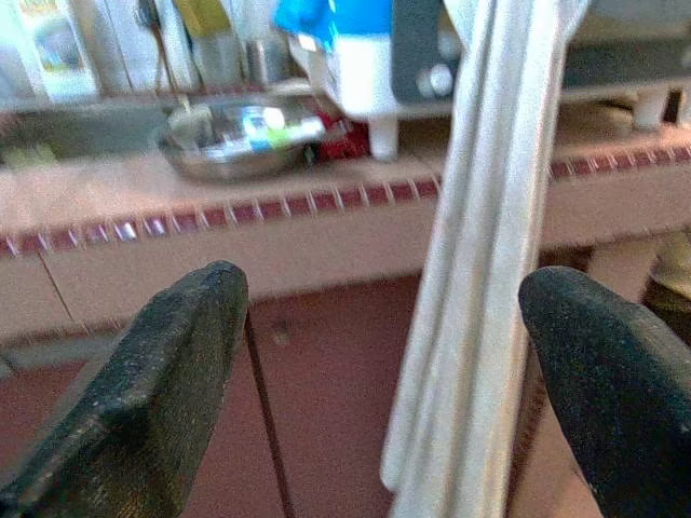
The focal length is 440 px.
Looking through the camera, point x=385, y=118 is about 34.2 cm away.
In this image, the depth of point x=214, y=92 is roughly 71.4 cm.
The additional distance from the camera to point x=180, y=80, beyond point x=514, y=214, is 42.1 cm.
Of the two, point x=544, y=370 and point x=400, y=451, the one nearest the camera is point x=544, y=370.
